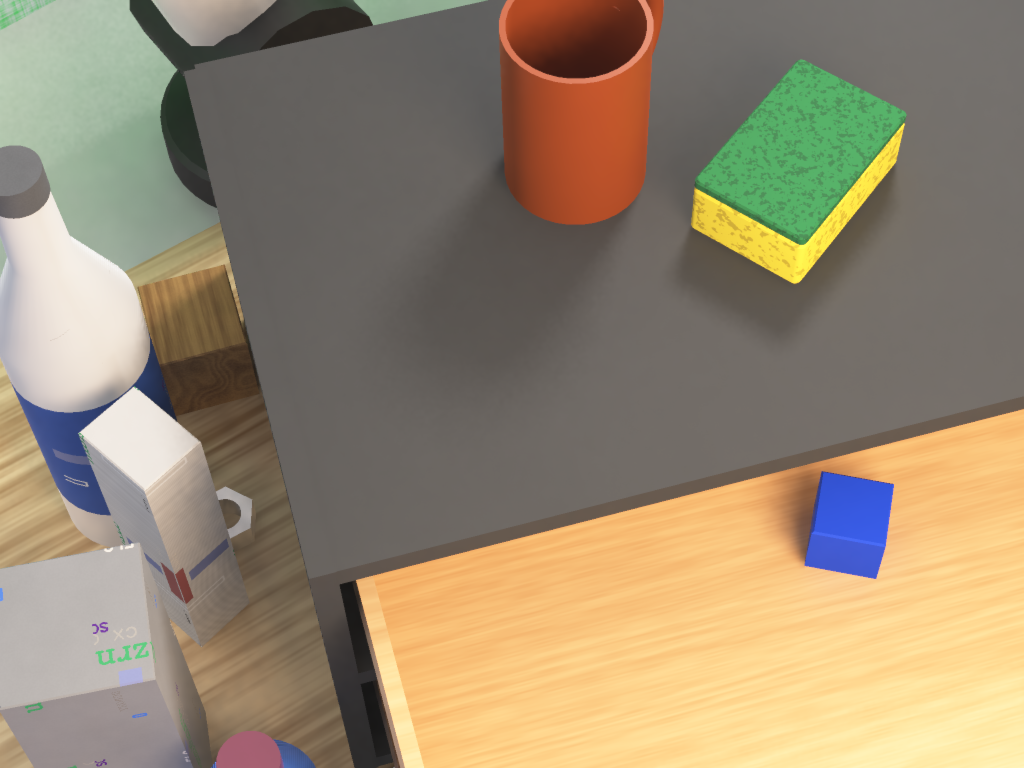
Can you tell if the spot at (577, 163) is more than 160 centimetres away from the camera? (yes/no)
No
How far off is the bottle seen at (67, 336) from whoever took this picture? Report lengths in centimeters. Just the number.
96.9
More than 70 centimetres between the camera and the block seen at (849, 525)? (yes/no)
Yes
